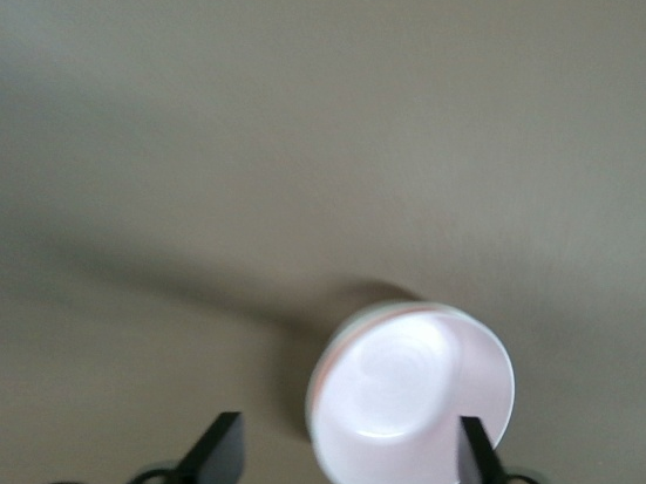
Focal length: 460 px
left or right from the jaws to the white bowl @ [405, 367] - right
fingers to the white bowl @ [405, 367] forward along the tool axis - 10.2 cm
